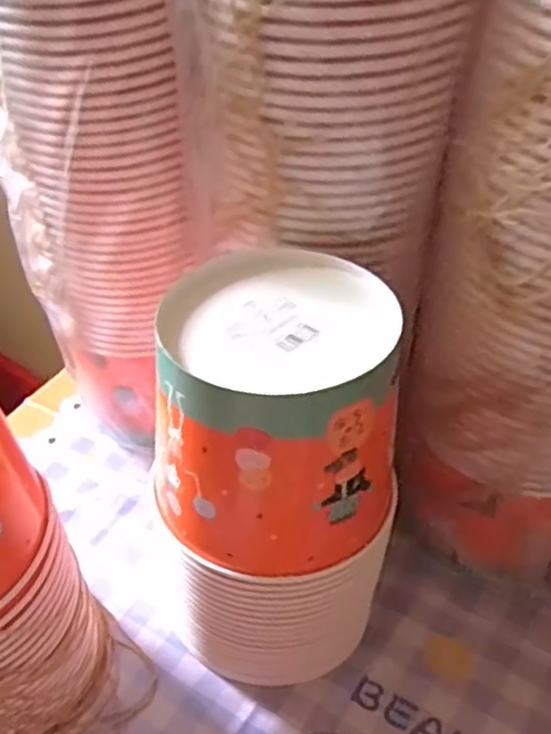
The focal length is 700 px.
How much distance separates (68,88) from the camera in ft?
1.53

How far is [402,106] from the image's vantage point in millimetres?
405

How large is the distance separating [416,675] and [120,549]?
0.28 meters

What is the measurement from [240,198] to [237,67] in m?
0.07

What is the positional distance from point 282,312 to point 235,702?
11.59 inches

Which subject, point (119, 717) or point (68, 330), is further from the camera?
point (68, 330)

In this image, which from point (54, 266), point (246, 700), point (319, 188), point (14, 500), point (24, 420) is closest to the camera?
point (14, 500)

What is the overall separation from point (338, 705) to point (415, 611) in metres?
0.11

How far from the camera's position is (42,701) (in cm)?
44.8

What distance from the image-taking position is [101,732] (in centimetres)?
46.8

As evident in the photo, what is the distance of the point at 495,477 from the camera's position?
489 millimetres

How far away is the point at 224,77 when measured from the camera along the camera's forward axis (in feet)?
1.37

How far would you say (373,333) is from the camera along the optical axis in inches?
15.13

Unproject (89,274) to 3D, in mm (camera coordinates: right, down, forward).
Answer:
(-147, -71, 555)

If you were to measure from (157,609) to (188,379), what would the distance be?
0.28 m

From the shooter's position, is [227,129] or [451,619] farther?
[451,619]

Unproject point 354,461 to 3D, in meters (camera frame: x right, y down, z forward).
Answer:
(0.042, 0.052, 0.381)

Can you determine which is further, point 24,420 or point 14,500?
point 24,420

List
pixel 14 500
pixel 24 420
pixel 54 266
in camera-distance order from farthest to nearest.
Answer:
pixel 24 420
pixel 54 266
pixel 14 500

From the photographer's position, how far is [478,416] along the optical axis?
1.553 ft

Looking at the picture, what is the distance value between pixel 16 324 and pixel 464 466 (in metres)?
1.01

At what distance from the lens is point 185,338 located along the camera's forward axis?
0.39 metres

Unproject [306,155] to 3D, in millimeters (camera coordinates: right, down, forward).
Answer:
(14, -113, 418)
